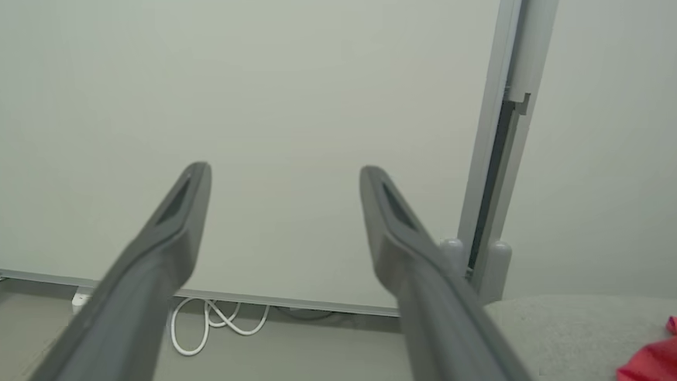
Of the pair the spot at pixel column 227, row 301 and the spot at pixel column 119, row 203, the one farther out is the spot at pixel column 227, row 301.
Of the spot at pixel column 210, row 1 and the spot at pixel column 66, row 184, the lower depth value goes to the spot at pixel column 210, row 1.
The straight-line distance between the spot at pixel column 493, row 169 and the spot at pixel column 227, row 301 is 24 inches.
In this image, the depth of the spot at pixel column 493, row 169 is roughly 26 inches.
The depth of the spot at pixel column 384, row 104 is 24 inches.
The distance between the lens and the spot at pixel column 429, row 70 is 23 inches.
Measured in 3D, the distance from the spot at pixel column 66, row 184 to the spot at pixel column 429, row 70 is 27 inches.
